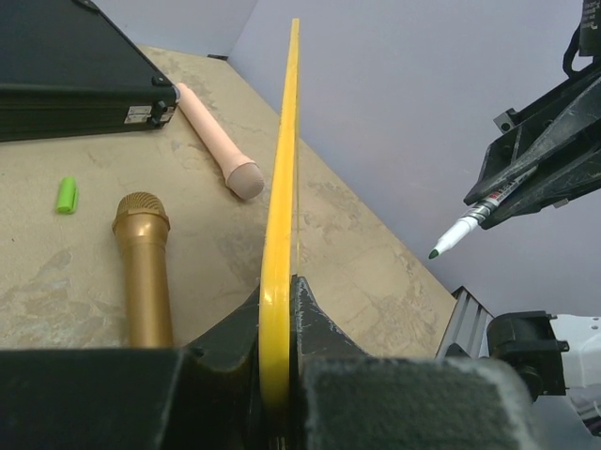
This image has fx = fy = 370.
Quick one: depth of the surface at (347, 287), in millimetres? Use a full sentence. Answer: The surface at (347, 287) sits 510 mm from the camera.
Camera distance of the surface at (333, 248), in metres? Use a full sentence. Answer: The surface at (333, 248) sits 0.556 m from the camera.
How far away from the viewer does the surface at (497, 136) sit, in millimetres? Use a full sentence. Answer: The surface at (497, 136) has a depth from the camera of 629 mm.
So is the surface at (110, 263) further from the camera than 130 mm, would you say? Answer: yes
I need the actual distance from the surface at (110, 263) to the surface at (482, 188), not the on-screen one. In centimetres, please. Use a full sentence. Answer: A straight line from the surface at (110, 263) to the surface at (482, 188) would be 30.3 cm long.
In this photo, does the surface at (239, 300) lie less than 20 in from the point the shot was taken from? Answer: yes
